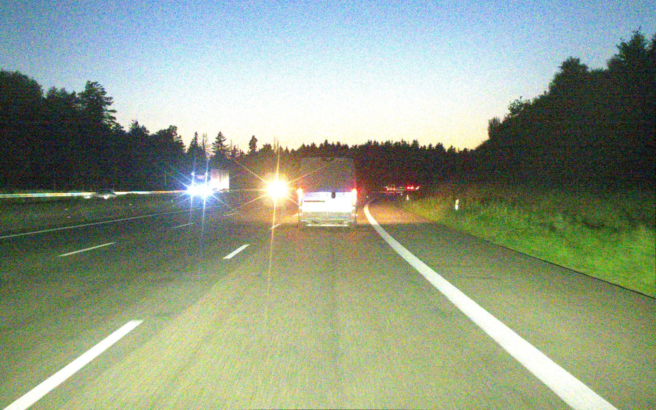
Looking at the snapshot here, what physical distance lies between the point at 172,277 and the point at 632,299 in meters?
7.50

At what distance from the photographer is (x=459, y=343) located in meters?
11.7

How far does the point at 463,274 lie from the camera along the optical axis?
2054cm

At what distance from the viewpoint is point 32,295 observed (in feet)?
52.8

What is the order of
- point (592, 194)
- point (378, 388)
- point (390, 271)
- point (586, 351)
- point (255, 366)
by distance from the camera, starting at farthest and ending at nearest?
point (592, 194) → point (390, 271) → point (586, 351) → point (255, 366) → point (378, 388)

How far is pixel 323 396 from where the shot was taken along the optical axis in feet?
28.4

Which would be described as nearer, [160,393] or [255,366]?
[160,393]

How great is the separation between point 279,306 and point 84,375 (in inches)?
221

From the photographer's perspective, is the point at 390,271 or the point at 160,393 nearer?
the point at 160,393

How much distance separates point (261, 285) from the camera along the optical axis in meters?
18.2

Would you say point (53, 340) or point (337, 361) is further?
point (53, 340)

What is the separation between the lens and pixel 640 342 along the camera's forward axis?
12.0m

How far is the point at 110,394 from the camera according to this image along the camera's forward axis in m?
8.62

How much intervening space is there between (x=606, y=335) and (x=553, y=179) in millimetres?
37640

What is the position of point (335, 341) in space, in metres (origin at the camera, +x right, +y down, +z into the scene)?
(0.09, 1.41, 11.81)

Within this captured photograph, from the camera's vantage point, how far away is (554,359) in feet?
34.8

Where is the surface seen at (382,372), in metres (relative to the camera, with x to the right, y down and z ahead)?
(0.48, 1.44, 9.84)

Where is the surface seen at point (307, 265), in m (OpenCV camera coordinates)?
(-0.35, 1.26, 22.94)

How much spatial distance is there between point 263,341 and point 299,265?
11.3m

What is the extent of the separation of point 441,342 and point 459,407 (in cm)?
361

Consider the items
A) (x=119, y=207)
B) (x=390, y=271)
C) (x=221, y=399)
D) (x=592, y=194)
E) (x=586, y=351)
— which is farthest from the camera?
(x=119, y=207)

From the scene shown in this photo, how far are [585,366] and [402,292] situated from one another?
699 cm

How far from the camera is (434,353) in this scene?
36.0 feet
